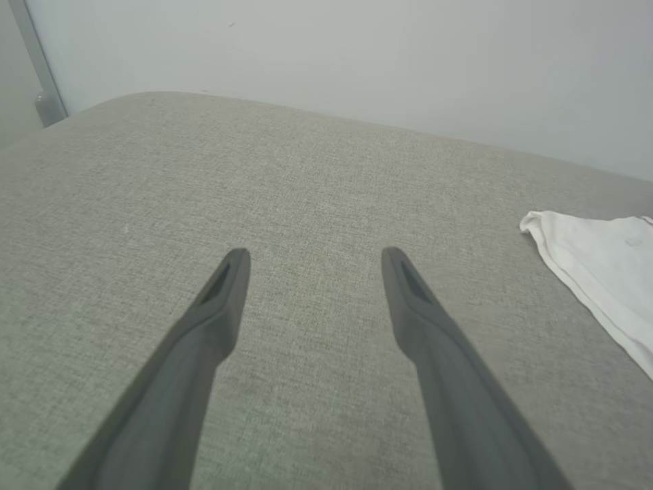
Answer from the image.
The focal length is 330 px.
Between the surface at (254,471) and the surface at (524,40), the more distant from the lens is the surface at (524,40).
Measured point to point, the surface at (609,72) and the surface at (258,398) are 57 cm apart.
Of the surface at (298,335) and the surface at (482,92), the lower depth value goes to the surface at (298,335).
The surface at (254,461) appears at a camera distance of 12 cm.
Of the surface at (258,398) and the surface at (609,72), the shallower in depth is the surface at (258,398).
